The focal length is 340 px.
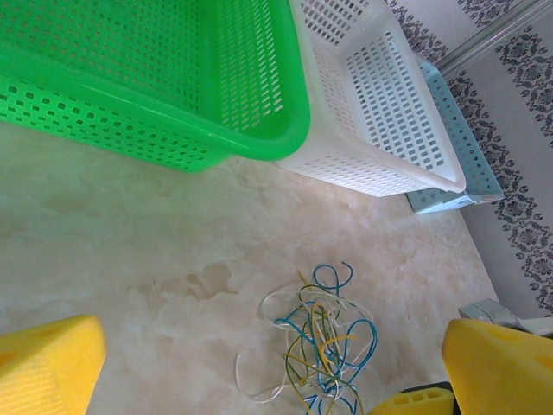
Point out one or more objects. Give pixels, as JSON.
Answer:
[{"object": "cables", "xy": [324, 342]}]

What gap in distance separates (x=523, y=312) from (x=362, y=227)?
467mm

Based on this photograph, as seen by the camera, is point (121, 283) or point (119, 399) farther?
point (121, 283)

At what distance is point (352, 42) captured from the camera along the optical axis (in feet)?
1.831

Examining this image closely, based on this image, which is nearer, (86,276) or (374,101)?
(86,276)

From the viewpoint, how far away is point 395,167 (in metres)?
0.307

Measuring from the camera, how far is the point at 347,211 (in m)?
0.419

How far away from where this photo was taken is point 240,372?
24.7 centimetres

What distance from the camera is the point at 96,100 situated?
6.27 inches

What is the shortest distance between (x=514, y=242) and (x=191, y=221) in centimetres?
67.7

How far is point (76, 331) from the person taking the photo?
83 mm

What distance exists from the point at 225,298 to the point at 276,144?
0.409 ft

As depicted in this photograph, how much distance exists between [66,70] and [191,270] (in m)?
0.154

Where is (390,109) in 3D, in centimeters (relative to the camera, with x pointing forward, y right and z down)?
(49.7, 17.6, -14.8)

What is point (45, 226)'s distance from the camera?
205 mm

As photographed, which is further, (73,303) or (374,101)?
(374,101)

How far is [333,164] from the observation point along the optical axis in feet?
1.127

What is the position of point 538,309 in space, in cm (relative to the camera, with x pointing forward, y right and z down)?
(62.9, 50.2, 18.5)
